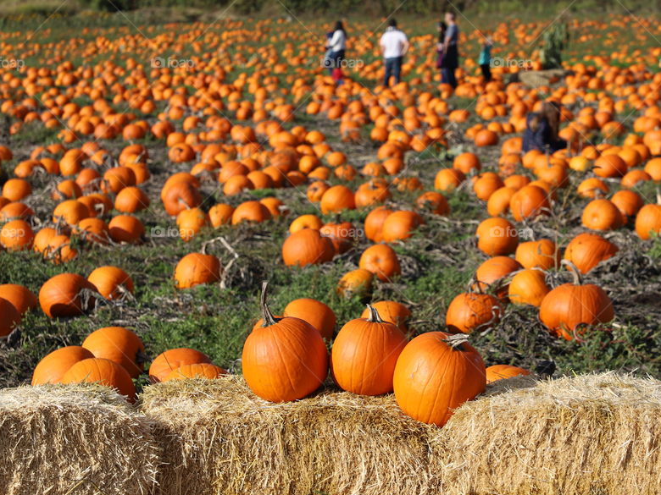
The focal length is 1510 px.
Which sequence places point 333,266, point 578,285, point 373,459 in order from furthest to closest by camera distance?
point 333,266 > point 578,285 > point 373,459

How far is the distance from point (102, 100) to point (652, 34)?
22.5 metres

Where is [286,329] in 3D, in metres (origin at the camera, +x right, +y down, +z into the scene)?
(-0.23, 0.43, 7.89)

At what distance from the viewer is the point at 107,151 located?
76.5ft

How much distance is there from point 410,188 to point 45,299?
7.66 m

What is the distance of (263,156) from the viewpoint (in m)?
22.1

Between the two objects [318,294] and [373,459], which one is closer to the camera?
[373,459]

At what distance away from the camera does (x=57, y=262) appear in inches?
579

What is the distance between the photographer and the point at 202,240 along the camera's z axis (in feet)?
52.9

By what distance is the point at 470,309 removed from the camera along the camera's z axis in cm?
1114

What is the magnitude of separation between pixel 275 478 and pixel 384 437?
0.56m

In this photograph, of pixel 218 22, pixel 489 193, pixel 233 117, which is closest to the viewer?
pixel 489 193

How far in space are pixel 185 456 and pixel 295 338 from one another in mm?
885

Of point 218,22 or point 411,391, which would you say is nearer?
point 411,391

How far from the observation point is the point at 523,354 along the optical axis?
34.4 ft

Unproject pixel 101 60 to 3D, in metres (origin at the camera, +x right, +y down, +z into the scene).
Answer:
(-6.86, -5.60, 45.11)

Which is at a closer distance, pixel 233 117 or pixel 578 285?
pixel 578 285

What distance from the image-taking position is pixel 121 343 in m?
10.2

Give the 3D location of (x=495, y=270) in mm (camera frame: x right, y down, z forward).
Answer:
(1363, 189, 12481)

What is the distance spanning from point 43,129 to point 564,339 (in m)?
18.7

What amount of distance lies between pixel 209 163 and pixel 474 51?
25.8m

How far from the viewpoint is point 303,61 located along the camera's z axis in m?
42.8

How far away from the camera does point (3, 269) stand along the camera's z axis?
46.5 feet
